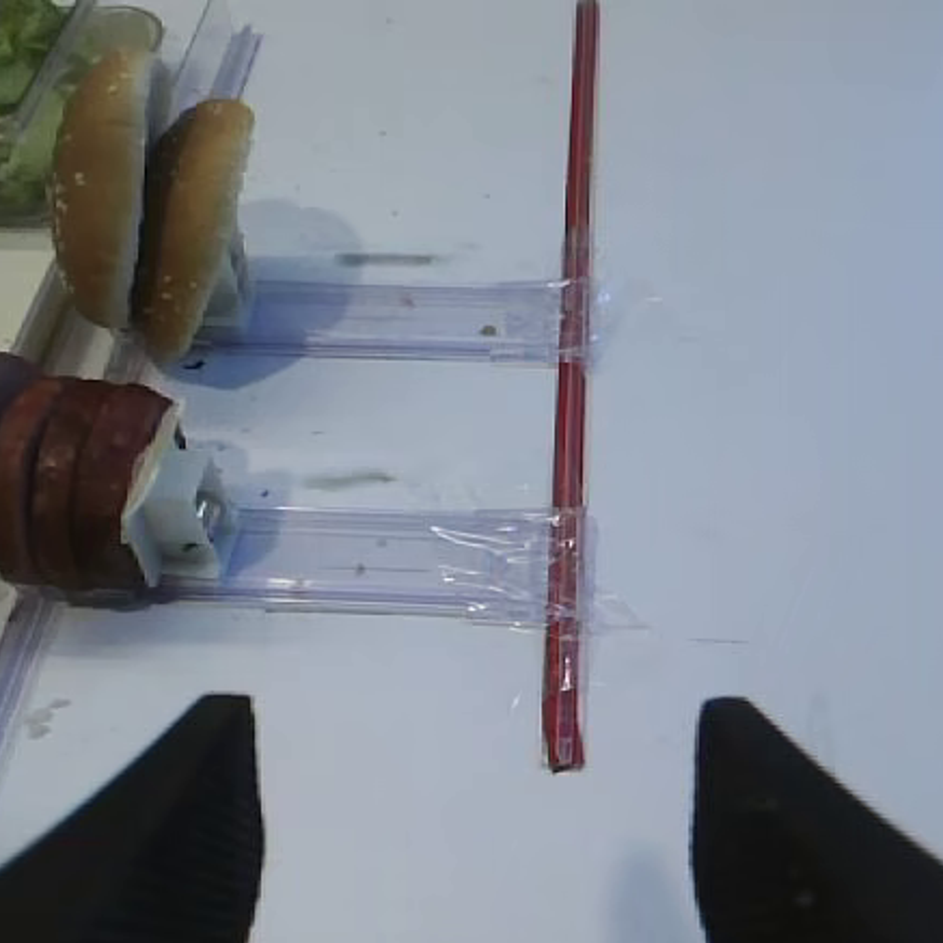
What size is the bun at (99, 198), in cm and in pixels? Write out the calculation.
True size: about 8.1 cm
Opposite edges: (79, 309), (126, 50)
Size in the image = sqrt((126 - 79)^2 + (309 - 50)^2) = 263 px
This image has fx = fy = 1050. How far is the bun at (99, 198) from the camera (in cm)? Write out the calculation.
Distance from the camera = focal length * true size / size in the image = 1050 * 8.1 / 263 = 32.3 cm
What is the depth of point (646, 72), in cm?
49.6
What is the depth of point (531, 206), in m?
0.443
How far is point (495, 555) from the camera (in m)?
0.340
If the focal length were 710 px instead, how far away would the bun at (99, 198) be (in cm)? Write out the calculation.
Distance from the camera = focal length * true size / size in the image = 710 * 8.1 / 263 = 21.9 cm
